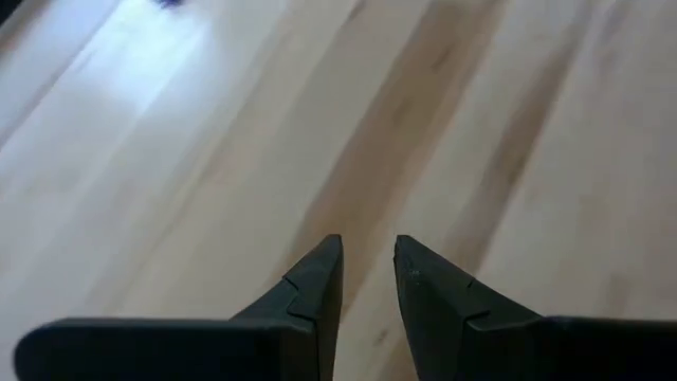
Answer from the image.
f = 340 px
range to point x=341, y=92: 20.1 centimeters.
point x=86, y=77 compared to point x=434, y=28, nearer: Point x=434, y=28.
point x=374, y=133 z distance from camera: 18.9 centimeters.
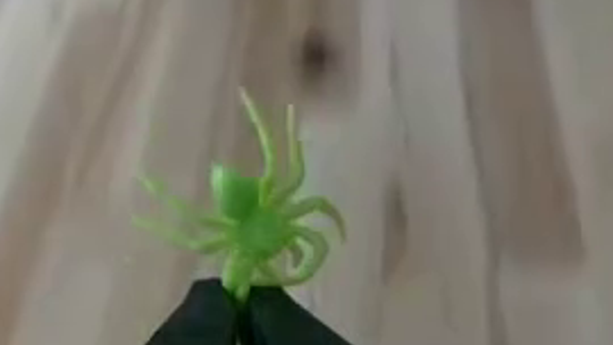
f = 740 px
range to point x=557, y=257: 35.2 centimeters.
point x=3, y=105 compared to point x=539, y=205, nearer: Point x=539, y=205.
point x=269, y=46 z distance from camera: 46.4 centimeters.
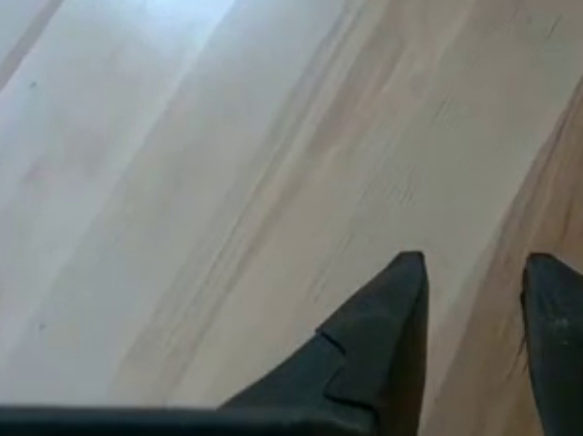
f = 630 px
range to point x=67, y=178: 26.3 centimeters.
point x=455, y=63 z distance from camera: 19.1 centimeters.
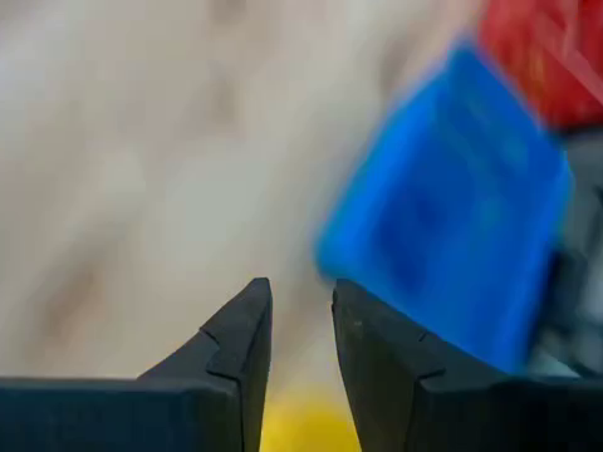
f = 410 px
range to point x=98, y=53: 18.6 centimeters.
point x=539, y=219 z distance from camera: 25.7 centimeters.
